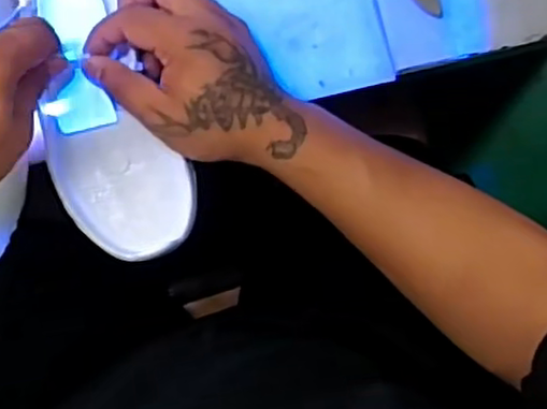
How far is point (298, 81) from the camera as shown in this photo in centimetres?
52.0

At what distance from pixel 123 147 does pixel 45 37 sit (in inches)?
3.62

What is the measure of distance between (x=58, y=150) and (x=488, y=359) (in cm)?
30.3

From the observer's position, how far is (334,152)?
17.59 inches

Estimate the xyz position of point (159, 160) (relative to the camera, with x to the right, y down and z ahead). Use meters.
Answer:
(-0.076, -0.030, 0.500)

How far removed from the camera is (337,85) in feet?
1.719

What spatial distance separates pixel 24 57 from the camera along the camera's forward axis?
420 millimetres

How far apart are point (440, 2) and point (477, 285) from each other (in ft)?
0.716

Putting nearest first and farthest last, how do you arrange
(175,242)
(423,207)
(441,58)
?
1. (423,207)
2. (175,242)
3. (441,58)

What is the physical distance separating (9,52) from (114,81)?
0.075 m

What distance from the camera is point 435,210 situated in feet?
1.411

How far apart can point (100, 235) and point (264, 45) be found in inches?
6.76

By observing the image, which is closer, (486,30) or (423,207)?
(423,207)

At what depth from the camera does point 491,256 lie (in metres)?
0.412

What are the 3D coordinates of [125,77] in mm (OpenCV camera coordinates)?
(-93, -80, 464)

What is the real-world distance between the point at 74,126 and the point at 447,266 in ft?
0.845

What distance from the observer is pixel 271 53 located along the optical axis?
1.698 feet

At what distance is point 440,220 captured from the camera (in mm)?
427

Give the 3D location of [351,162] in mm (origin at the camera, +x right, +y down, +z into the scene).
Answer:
(48, -25, 445)

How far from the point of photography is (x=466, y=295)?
432mm

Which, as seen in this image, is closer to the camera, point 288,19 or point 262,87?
point 262,87

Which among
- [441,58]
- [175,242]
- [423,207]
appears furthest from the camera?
[441,58]

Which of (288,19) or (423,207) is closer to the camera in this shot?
(423,207)
